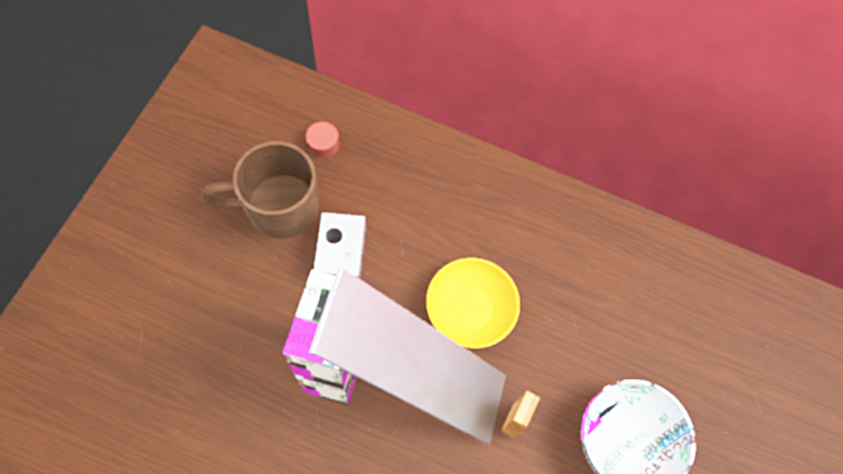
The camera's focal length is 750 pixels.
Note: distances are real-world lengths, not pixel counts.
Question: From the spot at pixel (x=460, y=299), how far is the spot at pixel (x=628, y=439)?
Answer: 0.205 metres.

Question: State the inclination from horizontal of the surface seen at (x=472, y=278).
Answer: 34°.

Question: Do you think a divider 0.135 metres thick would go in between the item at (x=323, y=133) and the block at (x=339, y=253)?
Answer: No.

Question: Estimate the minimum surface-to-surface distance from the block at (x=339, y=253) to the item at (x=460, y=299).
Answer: 0.069 metres.

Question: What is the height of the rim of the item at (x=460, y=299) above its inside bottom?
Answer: 0.022 metres.

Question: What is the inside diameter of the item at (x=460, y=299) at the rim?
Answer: 0.085 metres.

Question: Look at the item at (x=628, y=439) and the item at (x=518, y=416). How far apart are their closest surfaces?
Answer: 0.047 metres.

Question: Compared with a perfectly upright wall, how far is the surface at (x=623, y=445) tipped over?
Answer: 90°.

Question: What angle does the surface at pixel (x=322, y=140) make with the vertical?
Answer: 90°.

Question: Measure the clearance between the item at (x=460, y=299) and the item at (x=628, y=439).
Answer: 0.097 metres.

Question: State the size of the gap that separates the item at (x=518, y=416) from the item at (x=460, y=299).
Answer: 0.057 metres.

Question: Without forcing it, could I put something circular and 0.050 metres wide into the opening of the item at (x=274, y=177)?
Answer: Yes.

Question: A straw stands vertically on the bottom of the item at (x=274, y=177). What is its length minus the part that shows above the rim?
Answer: 0.062 metres.

